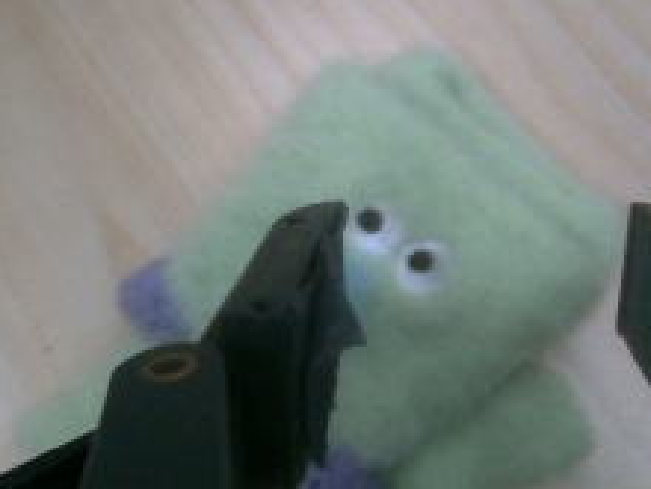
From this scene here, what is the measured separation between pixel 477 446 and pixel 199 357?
0.085 metres

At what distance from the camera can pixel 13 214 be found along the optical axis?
15.5 centimetres

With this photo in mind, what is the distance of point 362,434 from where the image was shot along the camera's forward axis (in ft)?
0.441

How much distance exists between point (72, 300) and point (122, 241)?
0.053 ft

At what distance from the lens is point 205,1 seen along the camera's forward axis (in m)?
0.160

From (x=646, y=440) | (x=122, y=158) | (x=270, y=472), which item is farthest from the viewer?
(x=122, y=158)

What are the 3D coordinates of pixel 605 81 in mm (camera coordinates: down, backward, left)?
(-40, -147, -68)

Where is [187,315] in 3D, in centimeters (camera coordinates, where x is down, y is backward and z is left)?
(1.5, -14.4, 2.8)

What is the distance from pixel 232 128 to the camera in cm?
15.4

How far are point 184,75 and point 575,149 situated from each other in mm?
94

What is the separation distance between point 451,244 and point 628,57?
2.61 inches

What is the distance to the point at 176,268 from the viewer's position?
148mm

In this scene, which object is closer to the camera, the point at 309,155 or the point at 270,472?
the point at 270,472

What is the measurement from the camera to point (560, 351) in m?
0.138

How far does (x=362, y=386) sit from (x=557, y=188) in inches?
2.47

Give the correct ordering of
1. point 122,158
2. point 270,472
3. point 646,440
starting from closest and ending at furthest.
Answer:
point 270,472
point 646,440
point 122,158

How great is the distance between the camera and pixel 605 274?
13.8 centimetres

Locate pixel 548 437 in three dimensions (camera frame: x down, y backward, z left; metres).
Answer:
(0.041, -0.135, -0.048)

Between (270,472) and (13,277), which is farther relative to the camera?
(13,277)

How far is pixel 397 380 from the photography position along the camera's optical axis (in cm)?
13.5

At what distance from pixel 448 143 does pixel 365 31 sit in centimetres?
3.6

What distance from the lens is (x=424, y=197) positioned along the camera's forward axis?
142 mm
